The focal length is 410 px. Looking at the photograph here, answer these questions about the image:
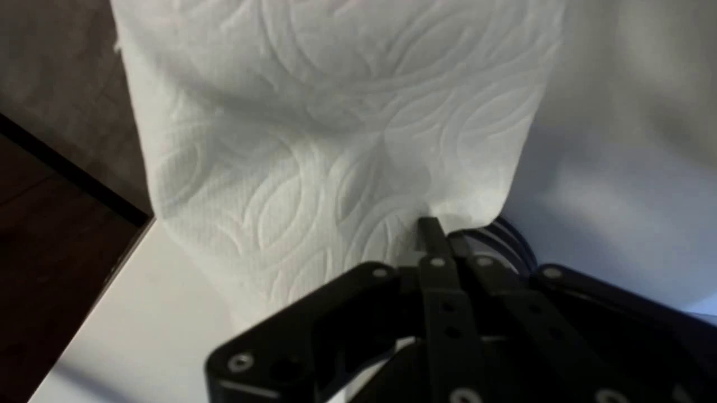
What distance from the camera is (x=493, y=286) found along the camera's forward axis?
114 millimetres

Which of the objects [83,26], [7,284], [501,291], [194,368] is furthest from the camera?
[83,26]

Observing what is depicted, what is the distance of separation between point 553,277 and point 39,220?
141.8 cm

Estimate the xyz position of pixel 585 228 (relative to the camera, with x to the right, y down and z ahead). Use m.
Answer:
(0.147, 0.017, 0.270)

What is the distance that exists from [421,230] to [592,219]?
165mm

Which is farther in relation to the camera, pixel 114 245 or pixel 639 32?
pixel 114 245

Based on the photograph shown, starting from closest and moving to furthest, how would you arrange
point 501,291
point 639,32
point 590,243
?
point 501,291
point 639,32
point 590,243

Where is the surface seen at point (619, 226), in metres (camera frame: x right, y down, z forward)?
(0.167, 0.015, 0.266)

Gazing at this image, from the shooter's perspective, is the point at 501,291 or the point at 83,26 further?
the point at 83,26

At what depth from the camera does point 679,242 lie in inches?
10.45

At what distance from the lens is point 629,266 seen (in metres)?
0.280

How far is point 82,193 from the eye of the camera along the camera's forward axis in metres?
1.323

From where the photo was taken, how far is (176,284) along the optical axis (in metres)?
0.353

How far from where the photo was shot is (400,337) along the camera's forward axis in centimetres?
12.6

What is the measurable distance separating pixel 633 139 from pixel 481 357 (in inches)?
8.52

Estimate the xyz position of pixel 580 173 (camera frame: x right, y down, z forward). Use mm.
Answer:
(134, -19, 252)

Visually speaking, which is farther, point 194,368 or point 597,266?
point 194,368

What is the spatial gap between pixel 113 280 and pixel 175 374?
0.125 metres

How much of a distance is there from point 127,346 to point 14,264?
90.2cm

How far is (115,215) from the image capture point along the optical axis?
135.9 cm

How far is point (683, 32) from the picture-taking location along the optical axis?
8.14 inches

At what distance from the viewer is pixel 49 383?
46.2 centimetres

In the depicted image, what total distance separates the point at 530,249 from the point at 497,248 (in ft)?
0.117
